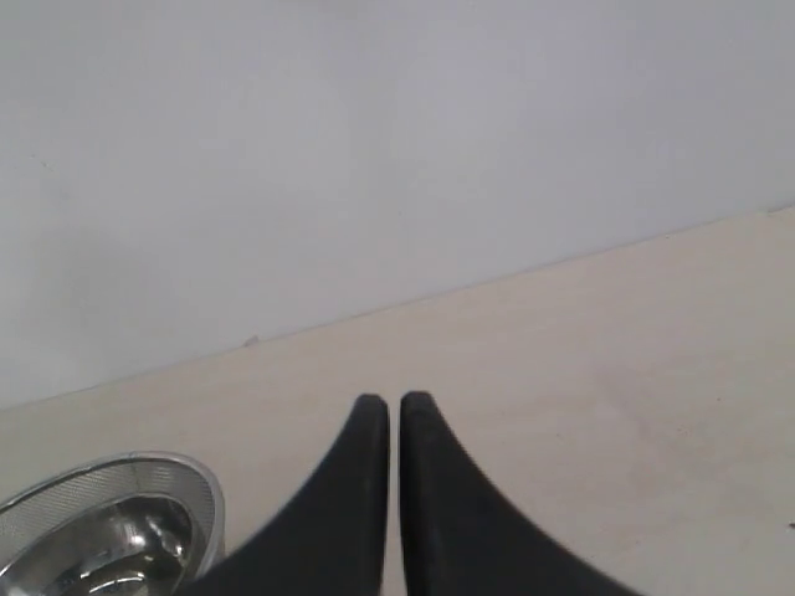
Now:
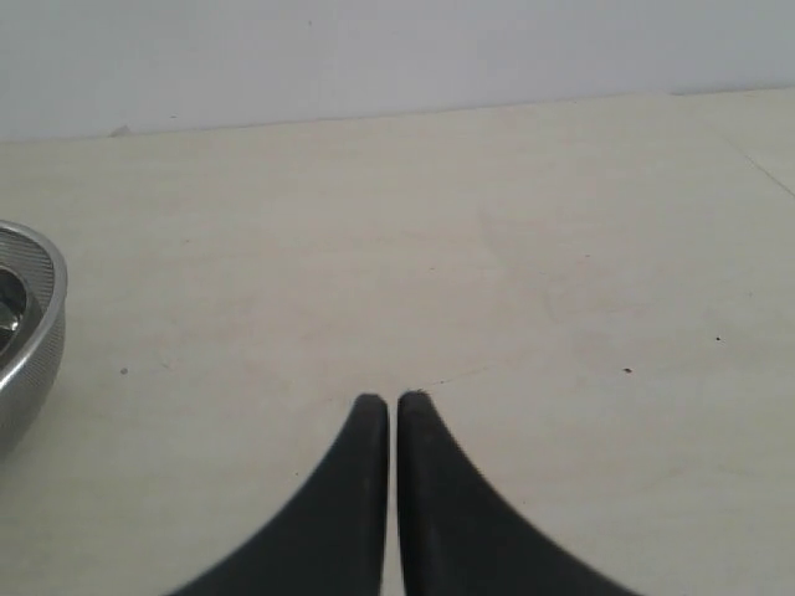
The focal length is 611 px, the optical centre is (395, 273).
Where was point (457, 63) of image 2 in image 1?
[541, 224]
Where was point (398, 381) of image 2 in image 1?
hidden
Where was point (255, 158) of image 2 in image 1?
[369, 345]
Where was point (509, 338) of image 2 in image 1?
[654, 504]
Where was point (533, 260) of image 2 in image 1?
[660, 411]
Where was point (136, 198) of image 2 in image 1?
[271, 402]
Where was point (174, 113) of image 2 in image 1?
[295, 317]
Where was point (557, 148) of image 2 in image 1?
[659, 286]
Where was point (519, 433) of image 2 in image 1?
out of view
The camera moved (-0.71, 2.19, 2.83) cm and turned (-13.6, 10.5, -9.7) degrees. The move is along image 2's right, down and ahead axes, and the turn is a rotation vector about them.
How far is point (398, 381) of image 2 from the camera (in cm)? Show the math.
Same point in image 1: hidden, so can't triangulate
Estimated depth ≈ 34.5 cm
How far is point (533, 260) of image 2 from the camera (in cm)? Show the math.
Same point in image 1: (660, 411)
Lens distortion: small
With the camera's turn undone = (660, 411) rotated by (13.6, -10.5, 9.7) degrees = (517, 290)
Parallax in y = 290 − 260 = 30 px
Pixels from centre = 290 − 273 = 17 px
Depth = (focal length × move down − pixels from centre × move ahead) / parallax = (611 × 2.19 − 17 × 2.83) / 30 = (1338.09 − 48.11) / 30 = 1289.98 / 30 = 43.0 cm
